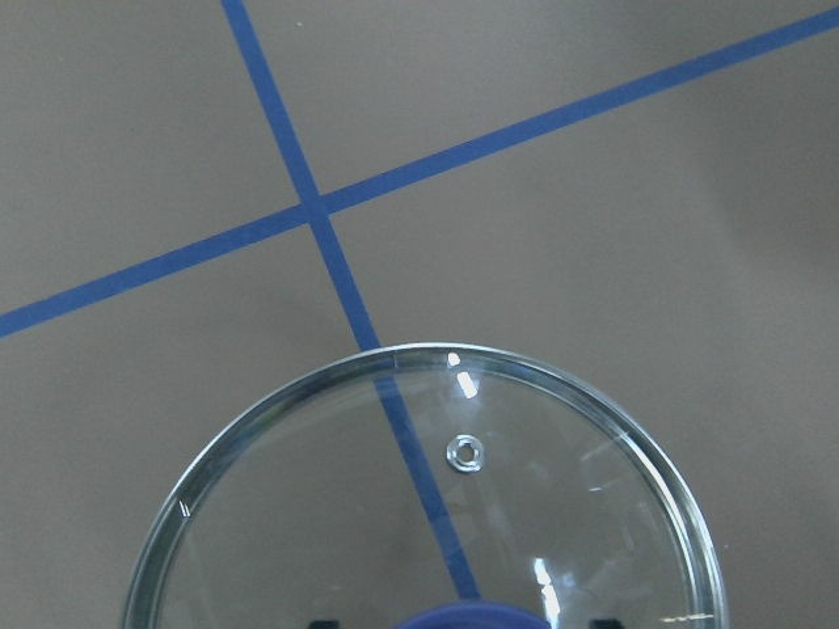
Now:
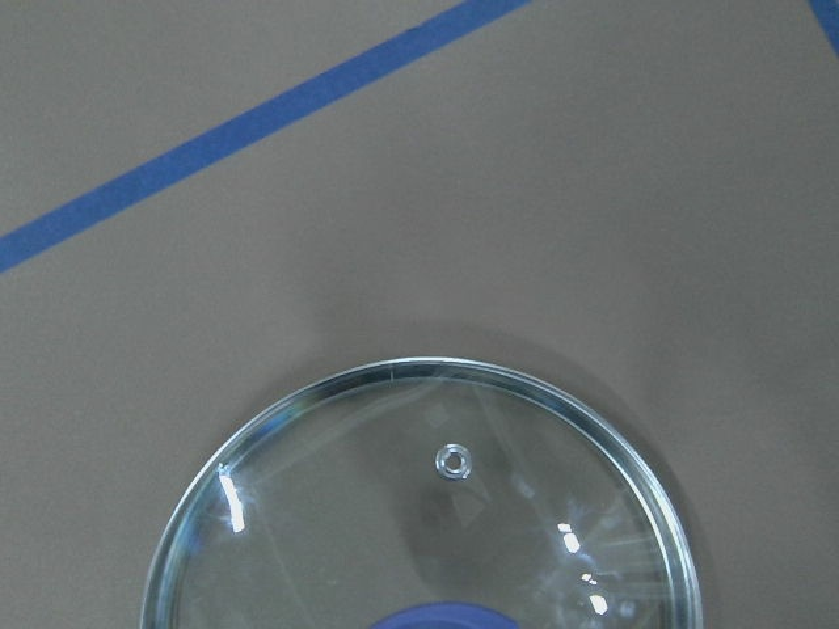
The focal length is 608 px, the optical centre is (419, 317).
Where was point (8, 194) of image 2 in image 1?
out of view
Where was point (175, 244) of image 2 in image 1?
out of view
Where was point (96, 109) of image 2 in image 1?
out of view
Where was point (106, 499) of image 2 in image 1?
out of view
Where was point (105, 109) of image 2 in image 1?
out of view
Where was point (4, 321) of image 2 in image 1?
out of view
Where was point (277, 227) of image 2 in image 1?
out of view
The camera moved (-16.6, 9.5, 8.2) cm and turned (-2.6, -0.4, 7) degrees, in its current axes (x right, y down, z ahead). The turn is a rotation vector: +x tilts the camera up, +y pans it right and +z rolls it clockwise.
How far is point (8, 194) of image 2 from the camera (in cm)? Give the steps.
Same point in image 1: out of view, so can't triangulate
Depth ≈ 19.3 cm
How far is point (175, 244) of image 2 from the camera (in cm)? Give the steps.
Same point in image 1: out of view, so can't triangulate
Depth ≈ 19.5 cm
